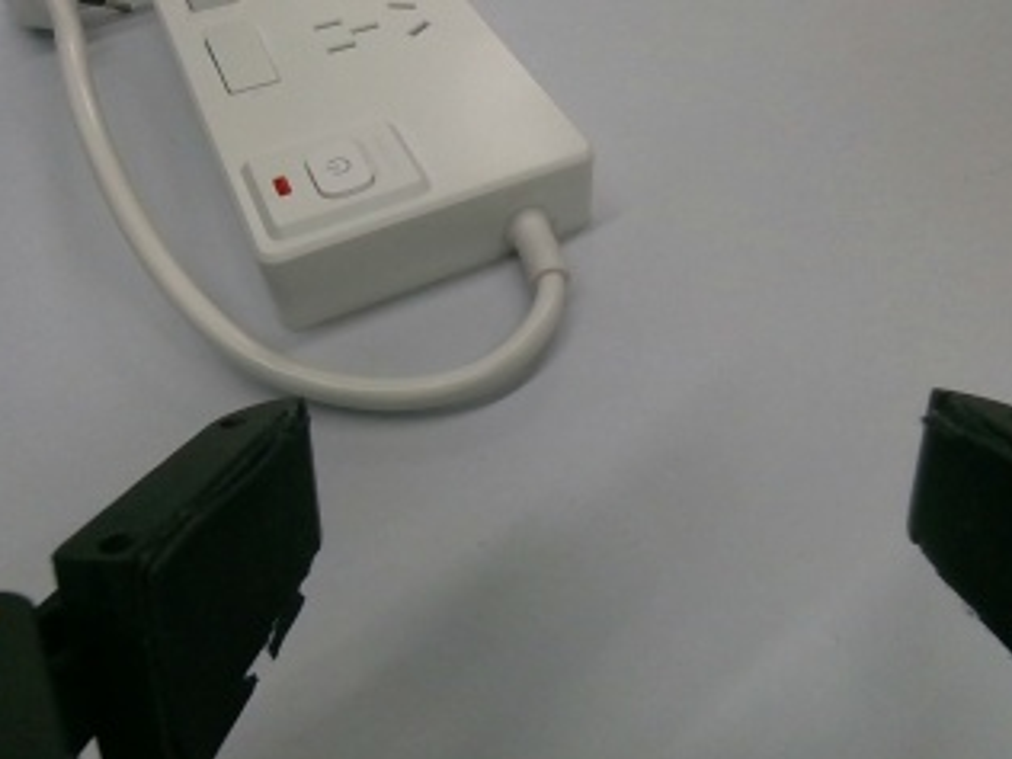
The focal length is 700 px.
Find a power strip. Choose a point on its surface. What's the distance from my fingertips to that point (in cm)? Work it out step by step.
Where the fingertips would meet: pixel (600, 430), depth ≈ 11.4 cm
Power strip: pixel (392, 136), depth ≈ 17.3 cm
Forward = object depth - fingertip depth = 17.3 - 11.4 = 5.9 cm
Right of the fingertips ≈ -4.7 cm
Down from the fingertips ≈ -6.9 cm
Total distance = sqrt(forward^2 + right^2 + down^2) = sqrt(5.9^2 + (-4.7)^2 + (-6.9)^2) = 10.2 cm
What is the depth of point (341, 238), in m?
0.157
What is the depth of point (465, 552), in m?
0.143
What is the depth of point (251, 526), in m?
0.075
